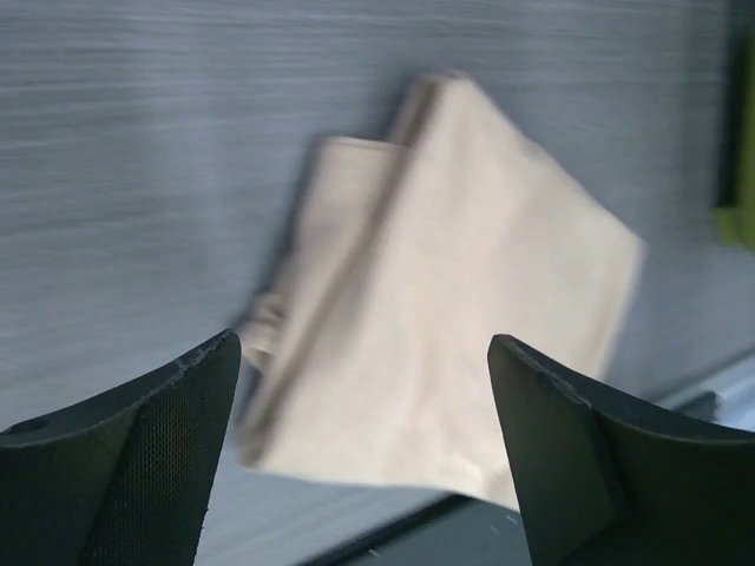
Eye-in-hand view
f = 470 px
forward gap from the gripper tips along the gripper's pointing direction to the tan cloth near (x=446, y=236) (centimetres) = 10.1
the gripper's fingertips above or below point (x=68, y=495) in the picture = above
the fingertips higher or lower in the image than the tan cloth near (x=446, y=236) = lower
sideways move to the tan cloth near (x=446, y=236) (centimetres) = right: 4.1
